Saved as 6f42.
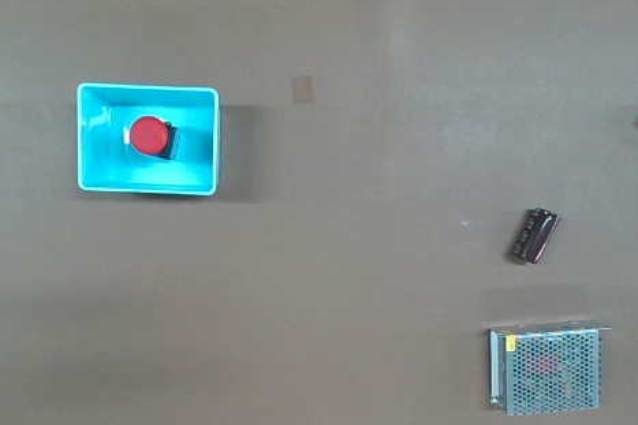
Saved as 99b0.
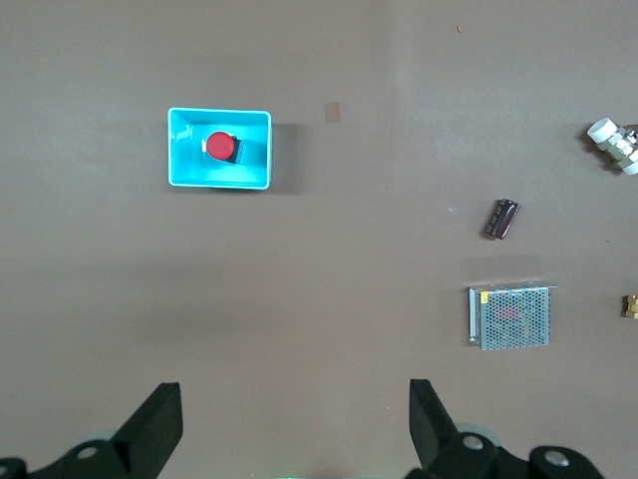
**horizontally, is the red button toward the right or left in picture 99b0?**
left

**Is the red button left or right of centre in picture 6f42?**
left

